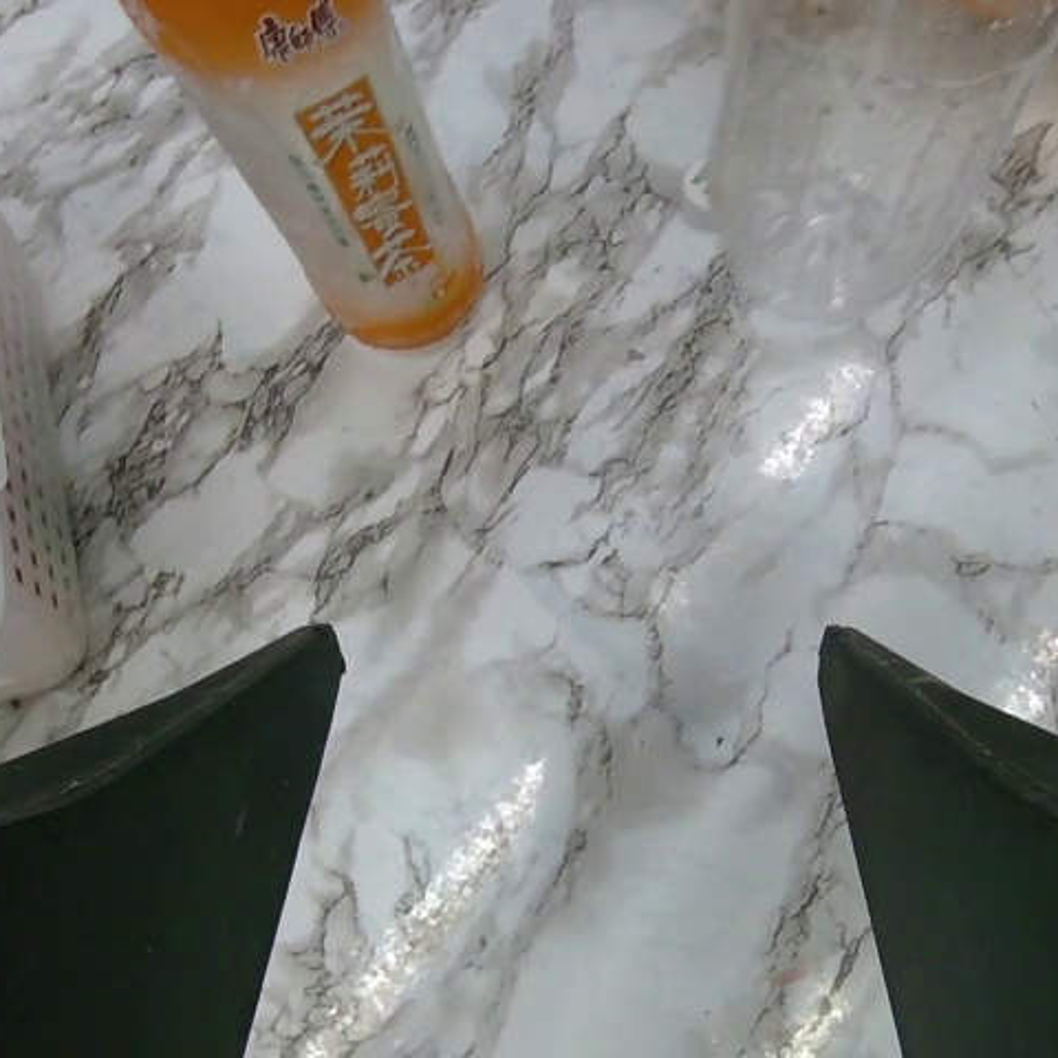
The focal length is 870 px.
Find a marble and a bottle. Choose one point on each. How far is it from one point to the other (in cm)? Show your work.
Marble: at (578, 530), depth ≈ 32.7 cm
Bottle: at (300, 87), depth ≈ 21.5 cm
Difference in the image plane ≈ 12.8 cm
Depth difference = 32.7 − 21.5 = 11.2 cm
Total distance = √(difference in the image plane² + depth difference²) = √(12.8² + 11.2²) = 17.0 cm
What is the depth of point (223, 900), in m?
0.104
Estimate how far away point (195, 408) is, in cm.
35.0
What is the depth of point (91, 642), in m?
0.324
